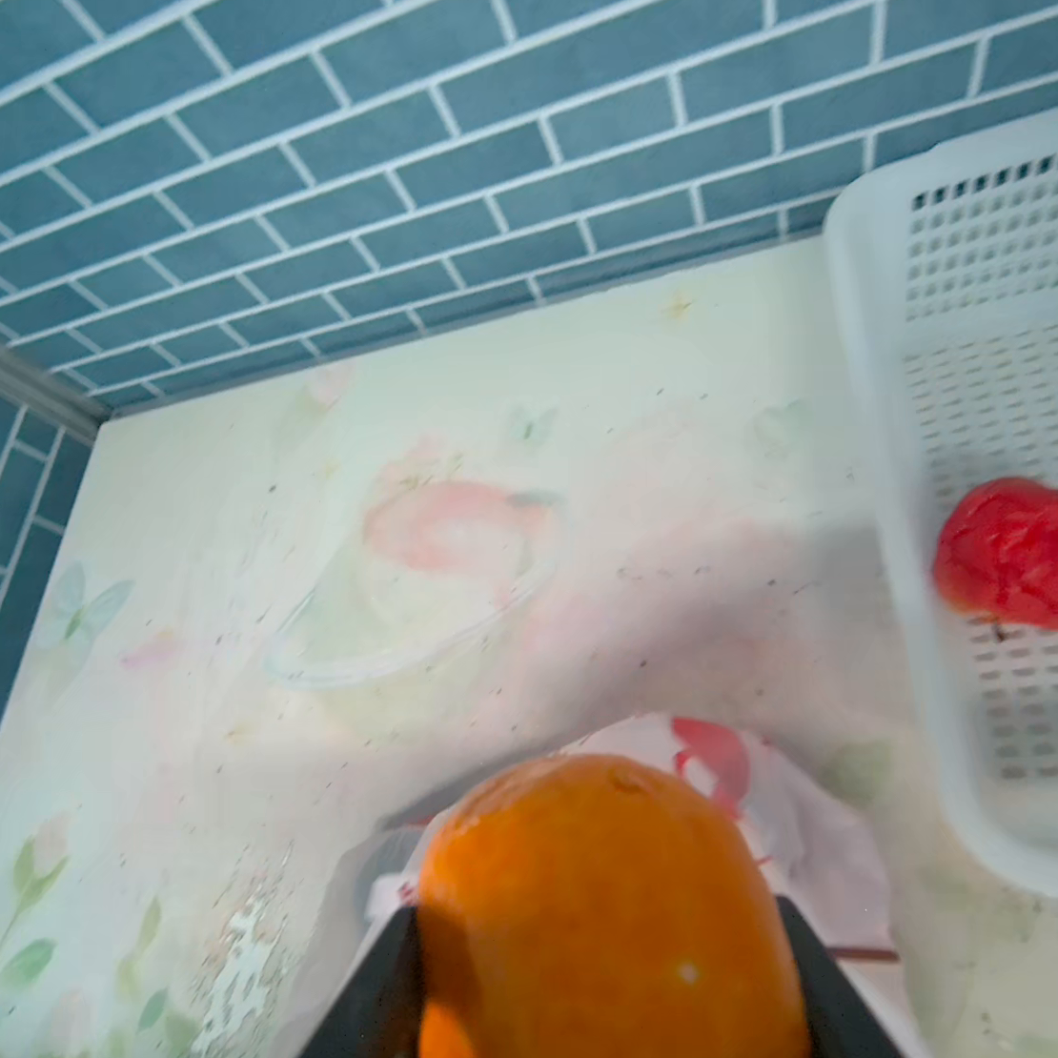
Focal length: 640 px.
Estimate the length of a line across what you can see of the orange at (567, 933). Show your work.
True span ≈ 4.3 cm
Edge pixels: (419, 933), (783, 933)
Apparent span = 783 − 419 = 364 px
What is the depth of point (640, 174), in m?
0.499
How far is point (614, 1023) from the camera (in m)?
0.066
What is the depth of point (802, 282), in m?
0.493
